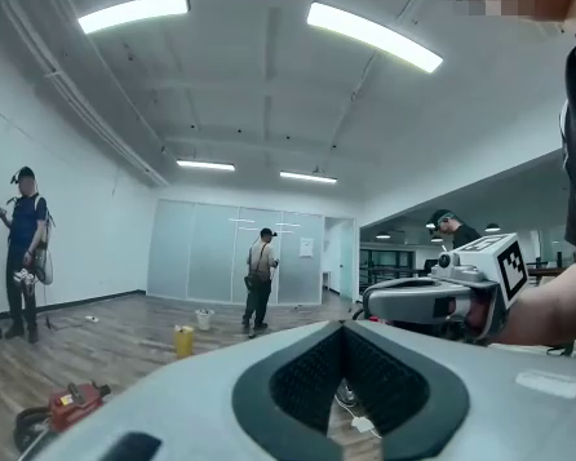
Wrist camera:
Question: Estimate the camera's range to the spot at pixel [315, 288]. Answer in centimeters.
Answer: 506.3cm.

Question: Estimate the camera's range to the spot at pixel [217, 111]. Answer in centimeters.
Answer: 353.7cm.

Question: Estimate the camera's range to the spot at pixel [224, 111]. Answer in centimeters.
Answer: 353.1cm.

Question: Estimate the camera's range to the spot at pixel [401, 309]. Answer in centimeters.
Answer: 14.1cm.

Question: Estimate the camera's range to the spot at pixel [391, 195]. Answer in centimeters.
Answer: 375.7cm.

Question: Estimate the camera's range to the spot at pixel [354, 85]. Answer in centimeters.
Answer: 253.6cm.

